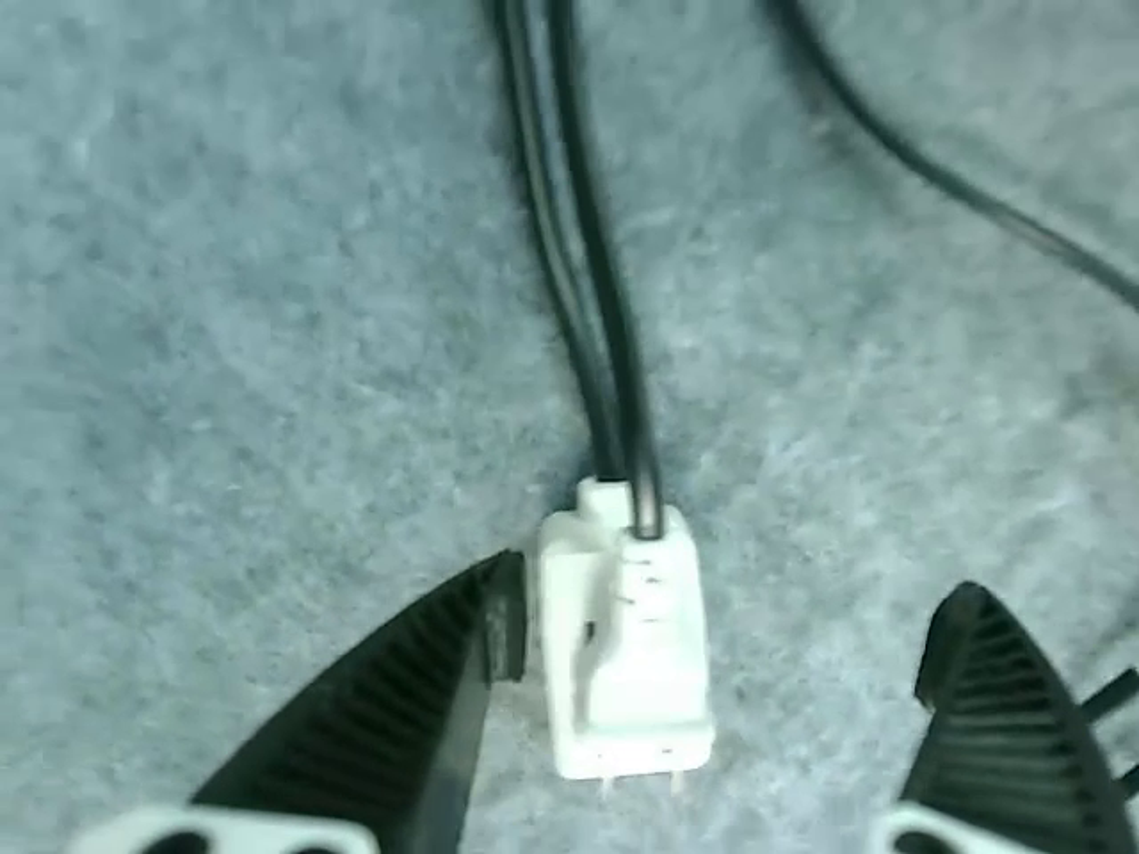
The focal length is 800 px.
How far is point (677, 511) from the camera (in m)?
0.150
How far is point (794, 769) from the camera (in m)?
0.171
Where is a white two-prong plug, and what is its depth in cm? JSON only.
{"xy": [618, 596], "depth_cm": 13.7}
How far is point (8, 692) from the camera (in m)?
0.159
